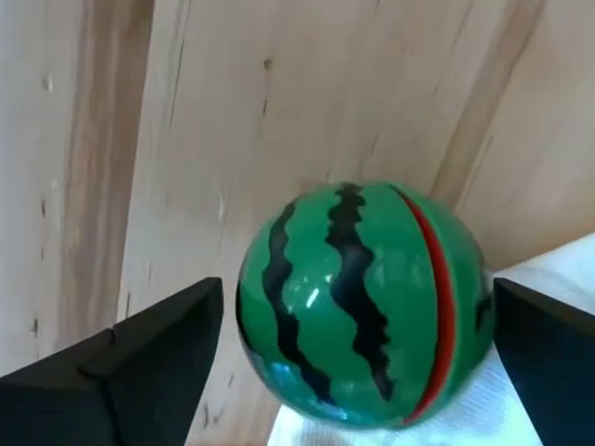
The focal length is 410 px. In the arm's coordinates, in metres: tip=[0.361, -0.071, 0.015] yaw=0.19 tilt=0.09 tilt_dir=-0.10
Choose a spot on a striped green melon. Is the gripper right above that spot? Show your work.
Striped green melon: pixel (361, 306)
Spot straight below the gripper: (364, 298)
Error right in the picture ≈ -0.005 m
Error up in the picture ≈ 0.014 m
Picture right, in the arm's axes = (cos(yaw), sin(yaw)) = (cos(0.19), sin(0.19)) = (0.982, 0.189)
Picture up, in the arm's axes = (-sin(yaw), cos(yaw)) = (-0.189, 0.982)
Move = error right × picture right + error up × picture up = -0.005 × (0.982, 0.189) + 0.014 × (-0.189, 0.982) = (-0.008, 0.013) m
New position = tip + move = (0.361, -0.071) + (-0.008, 0.013) = (0.353, -0.058) m
Length of the move = √((-0.008)² + 0.013²) = 0.015 m
Lined up (within 0.02 m)? 0.015 < 0.02, so yes
